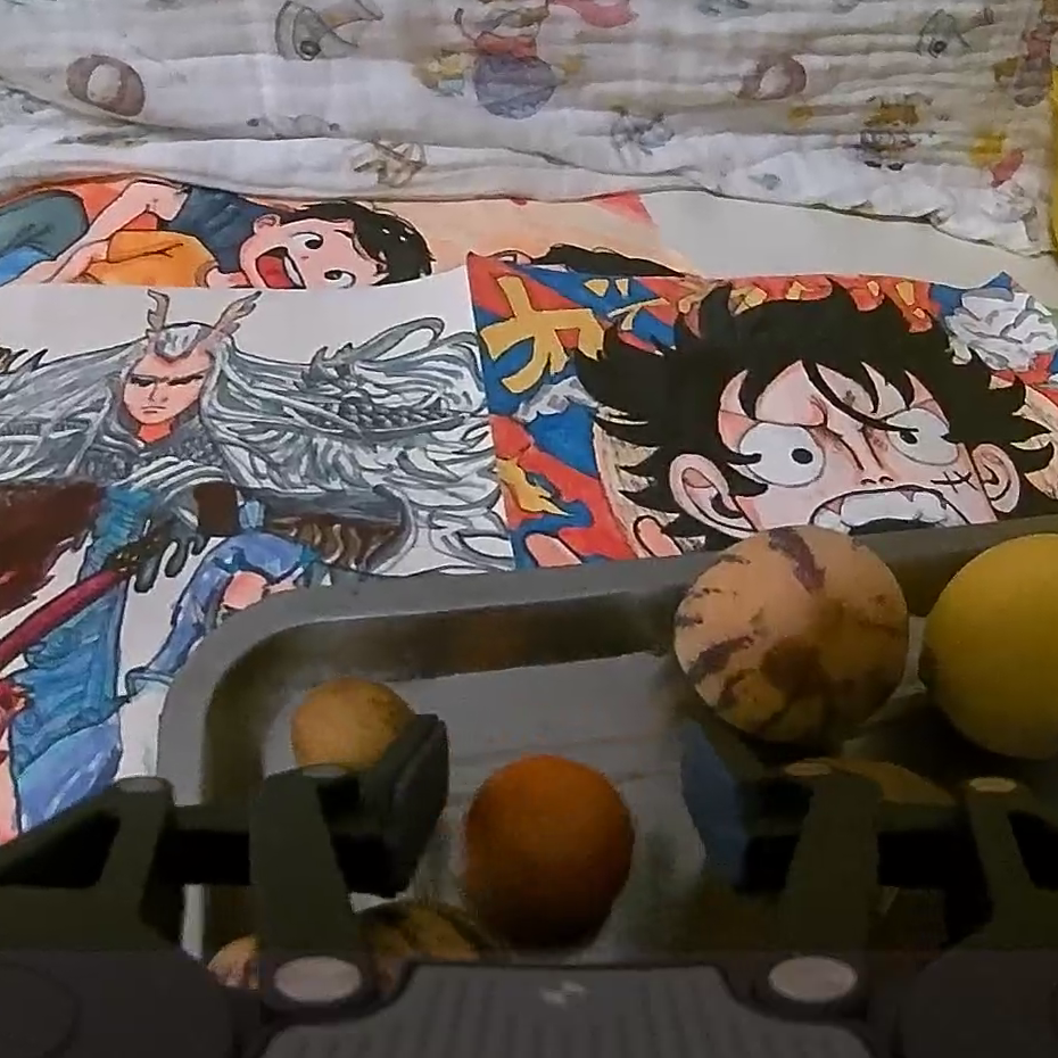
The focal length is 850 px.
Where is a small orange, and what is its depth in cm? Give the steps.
Pixel: (547, 832)
Endpoints: (464, 850), (631, 850)
Apparent size = 631 - 464 = 167 px
Physical size: about 3.2 cm
Depth = focal length * physical size / apparent size = 850 * 3.2 / 167 = 16.3 cm
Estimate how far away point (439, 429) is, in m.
0.26
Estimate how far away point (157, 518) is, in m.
0.22
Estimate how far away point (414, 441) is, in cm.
25.8
